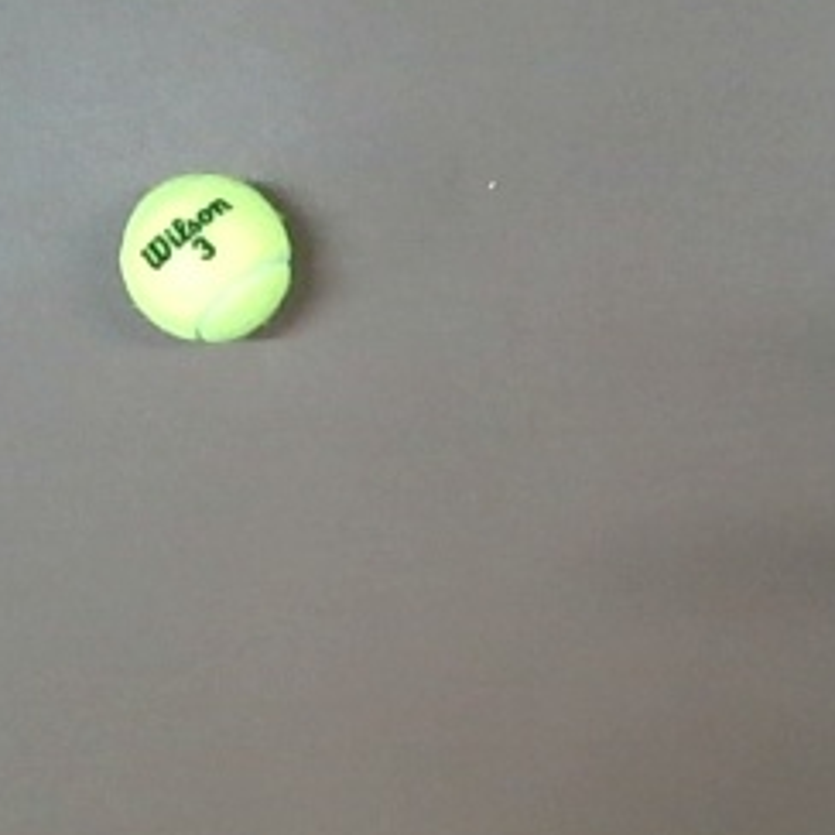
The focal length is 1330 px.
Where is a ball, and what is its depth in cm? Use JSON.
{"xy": [210, 237], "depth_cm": 52.1}
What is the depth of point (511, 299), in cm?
58.7
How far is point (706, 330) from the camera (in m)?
0.590
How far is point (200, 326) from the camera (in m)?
0.539
